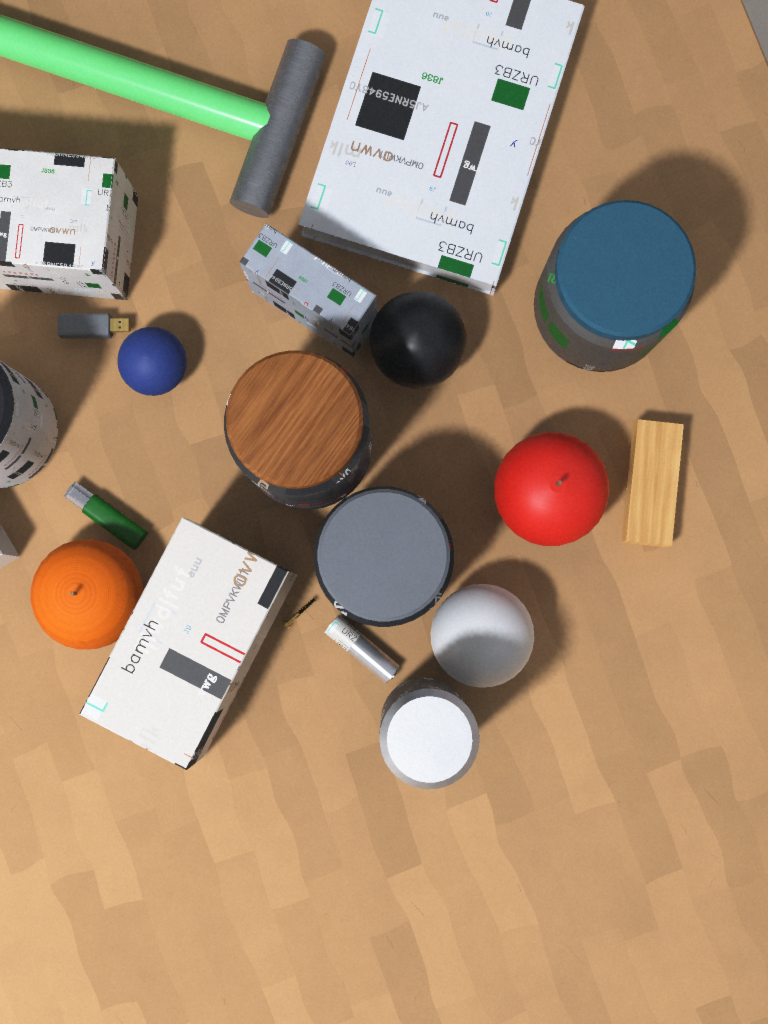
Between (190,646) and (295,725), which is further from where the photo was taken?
(295,725)

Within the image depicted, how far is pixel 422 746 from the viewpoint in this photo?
710mm

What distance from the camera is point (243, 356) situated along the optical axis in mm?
862

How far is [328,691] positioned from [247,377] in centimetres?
22.2

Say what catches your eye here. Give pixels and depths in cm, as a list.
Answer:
- ball (417,340): 80.2 cm

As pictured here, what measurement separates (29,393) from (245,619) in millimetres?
186

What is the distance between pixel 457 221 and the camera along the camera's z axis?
0.841m

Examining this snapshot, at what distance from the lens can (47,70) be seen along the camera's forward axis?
0.862 meters

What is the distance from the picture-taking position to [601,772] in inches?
33.12

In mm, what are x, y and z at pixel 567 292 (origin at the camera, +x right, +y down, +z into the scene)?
(104, -124, 762)

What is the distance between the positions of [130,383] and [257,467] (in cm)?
14.6

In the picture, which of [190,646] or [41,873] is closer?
[190,646]

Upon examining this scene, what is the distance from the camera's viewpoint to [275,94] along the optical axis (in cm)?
84.9

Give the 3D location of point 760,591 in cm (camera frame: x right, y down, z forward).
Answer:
(23.7, 5.0, 84.9)

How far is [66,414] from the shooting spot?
0.860 metres

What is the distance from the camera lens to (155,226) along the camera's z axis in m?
0.868

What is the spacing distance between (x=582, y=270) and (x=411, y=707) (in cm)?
26.4

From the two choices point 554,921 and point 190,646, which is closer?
point 190,646
